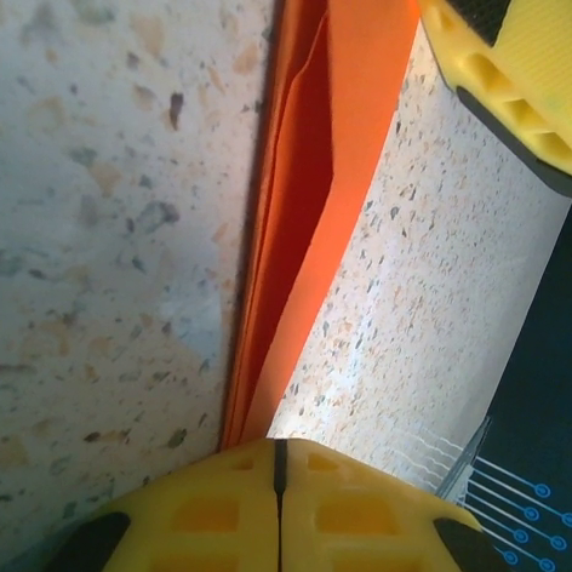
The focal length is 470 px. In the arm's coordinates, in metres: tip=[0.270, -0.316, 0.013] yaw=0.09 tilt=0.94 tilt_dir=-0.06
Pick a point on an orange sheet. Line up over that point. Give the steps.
Orange sheet: pixel (342, 49)
Going straight down, the gripper lands at: (255, 447)
Error right in the picture ≈ 0.022 m
Error up in the picture ≈ 0.071 m
Picture right, in the arm's axes = (cos(yaw), sin(yaw)) = (cos(0.09), sin(0.09)) = (0.996, 0.090)
Picture up, in the arm's axes = (-sin(yaw), cos(yaw)) = (-0.090, 0.996)
Move = error right × picture right + error up × picture up = 0.022 × (0.996, 0.090) + 0.071 × (-0.090, 0.996) = (0.016, 0.073) m
New position = tip + move = (0.270, -0.316) + (0.016, 0.073) = (0.286, -0.243) m
Distance to move = √(0.016² + 0.073²) = 0.075 m
Lined up already (within 0.02 m)? 0.075 ≥ 0.02, so no
